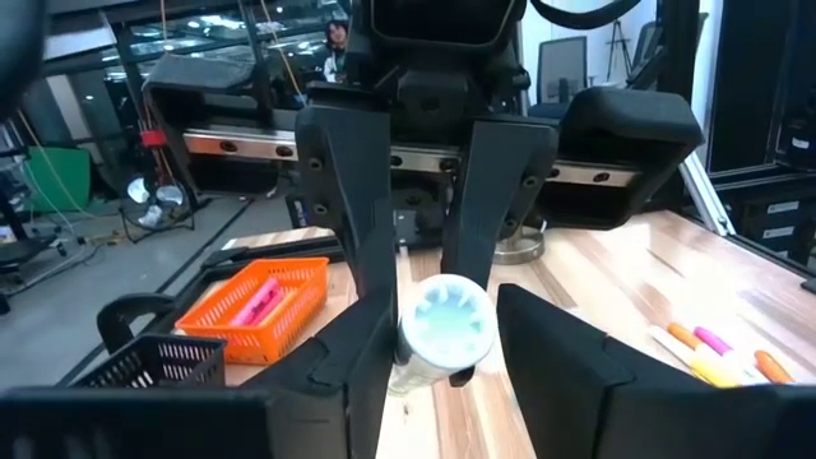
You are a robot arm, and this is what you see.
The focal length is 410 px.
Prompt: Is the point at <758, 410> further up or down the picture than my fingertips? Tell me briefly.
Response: The point at <758, 410> is further down in the picture.

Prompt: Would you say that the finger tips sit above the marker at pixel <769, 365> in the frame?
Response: Yes.

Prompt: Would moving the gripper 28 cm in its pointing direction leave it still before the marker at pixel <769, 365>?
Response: No.

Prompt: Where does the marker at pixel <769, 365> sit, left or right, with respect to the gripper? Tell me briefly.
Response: Should be right.

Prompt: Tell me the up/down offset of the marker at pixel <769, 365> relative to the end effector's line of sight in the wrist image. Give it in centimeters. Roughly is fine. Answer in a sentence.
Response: I'd say 15 cm down.

